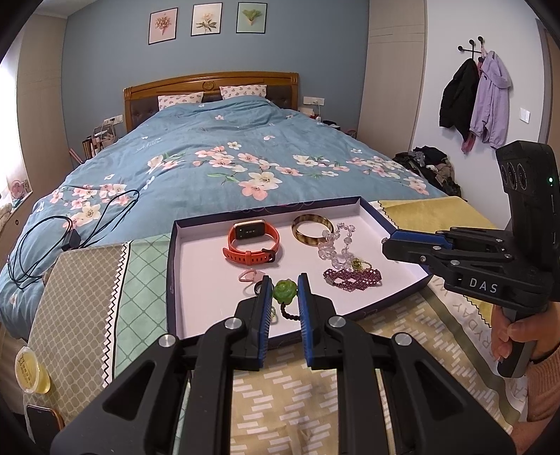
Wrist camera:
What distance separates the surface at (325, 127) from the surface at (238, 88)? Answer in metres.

It's about 0.976 m.

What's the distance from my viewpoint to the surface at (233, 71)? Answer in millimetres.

Depth: 1731 mm.

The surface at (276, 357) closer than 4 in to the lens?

No.

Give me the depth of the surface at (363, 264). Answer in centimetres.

It's roughly 26.9 cm from the lens.

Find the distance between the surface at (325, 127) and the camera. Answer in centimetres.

Depth: 133.2 cm.

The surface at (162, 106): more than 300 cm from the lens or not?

No.

